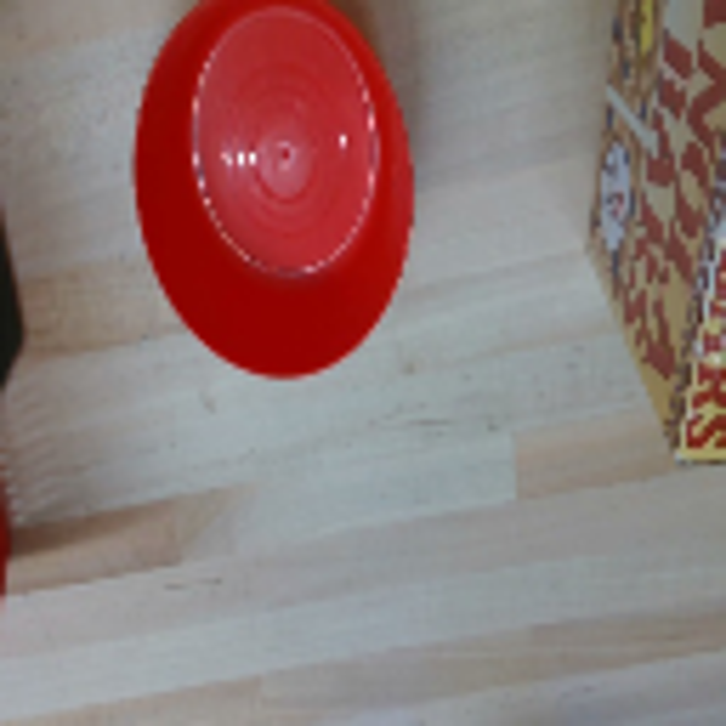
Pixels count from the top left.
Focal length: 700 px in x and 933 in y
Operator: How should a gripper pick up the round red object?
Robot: Pinch its rim gently.
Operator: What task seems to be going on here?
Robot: Possibly picking up or moving tabletop items.
Operator: What is the distance between the camera and the point at (138, 683) (mm)?
Robot: 466 mm
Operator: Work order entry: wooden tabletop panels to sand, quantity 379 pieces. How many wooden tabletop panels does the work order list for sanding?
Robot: The work order lists 379 pieces.
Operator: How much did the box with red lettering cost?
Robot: The photo can't tell us what the box cost.
